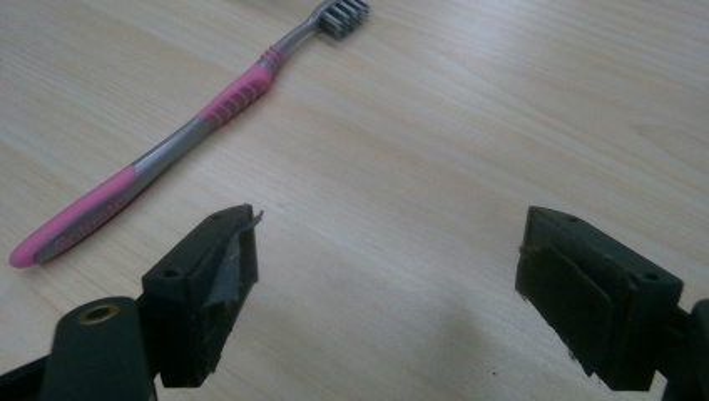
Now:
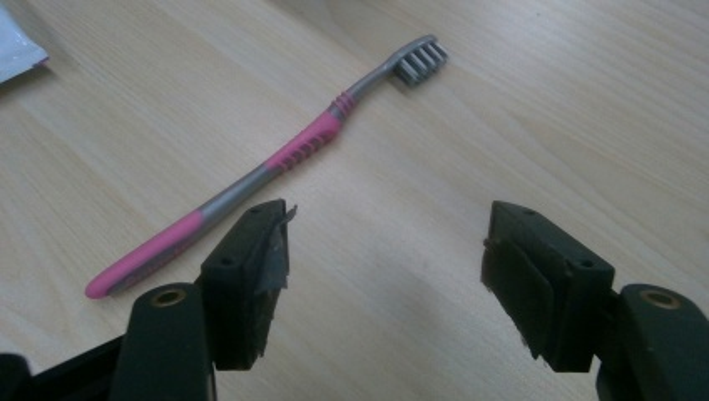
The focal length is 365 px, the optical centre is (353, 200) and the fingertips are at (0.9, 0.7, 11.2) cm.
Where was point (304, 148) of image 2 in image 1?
[237, 98]
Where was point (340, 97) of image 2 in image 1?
[268, 51]
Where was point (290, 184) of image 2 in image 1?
[229, 139]
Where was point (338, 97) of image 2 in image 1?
[266, 51]
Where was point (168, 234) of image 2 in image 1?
[97, 194]
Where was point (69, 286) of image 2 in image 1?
out of view
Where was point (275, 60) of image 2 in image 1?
[203, 30]
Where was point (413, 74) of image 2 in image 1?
[337, 23]
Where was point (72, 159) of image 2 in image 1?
out of view
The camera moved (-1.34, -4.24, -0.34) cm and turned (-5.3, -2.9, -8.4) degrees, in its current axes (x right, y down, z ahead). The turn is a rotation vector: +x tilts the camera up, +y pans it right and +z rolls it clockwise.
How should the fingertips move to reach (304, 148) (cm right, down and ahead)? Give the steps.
Match in image 1: (237, 98)
Lens distortion: small
Without the rotation = (237, 98) rotated by (5.3, 2.9, 8.4) degrees = (272, 47)
Disparity in y = 47 - 148 = -101 px
Pixels from centre = 47 - 200 = -153 px
Depth = (focal length * move down - pixels from centre * move ahead) / disparity = (365 * (-4.24) - (-153) * (-0.34)) / (-101) = (-1547.6 - 52.02) / (-101) = -1599.62 / (-101) = 15.8 cm
Right of the camera = (x - centre x) * depth / focal length = (304 - 353) * 15.8 / 365 = -2.1 cm
Down from the camera = (y - centre y) * depth / focal length = (148 - 200) * 15.8 / 365 = -2.3 cm
From the fingertips = (right, down, depth) - fingertips = (-2.1, -2.3, 15.8) - (0.9, 0.7, 11.2) = (-3.0, -3.0, 4.6) cm
Between the fingers? no
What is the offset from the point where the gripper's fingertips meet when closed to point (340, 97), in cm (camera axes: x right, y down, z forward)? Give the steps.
Match in image 1: (268, 51)
Lens distortion: small
Without the rotation = (268, 51) rotated by (5.3, 2.9, 8.4) degrees = (310, 2)
Disparity in y = 2 - 97 = -95 px
Pixels from centre = 2 - 200 = -198 px
Depth = (focal length * move down - pixels from centre * move ahead) / disparity = (365 * (-4.24) - (-198) * (-0.34)) / (-95) = (-1547.6 - 67.32) / (-95) = -1614.92 / (-95) = 17.0 cm
Right of the camera = (x - centre x) * depth / focal length = (340 - 353) * 17.0 / 365 = -0.6 cm
Down from the camera = (y - centre y) * depth / focal length = (97 - 200) * 17.0 / 365 = -4.8 cm
From the fingertips = (right, down, depth) - fingertips = (-0.6, -4.8, 17.0) - (0.9, 0.7, 11.2) = (-1.5, -5.5, 5.8) cm
Between the fingers? no
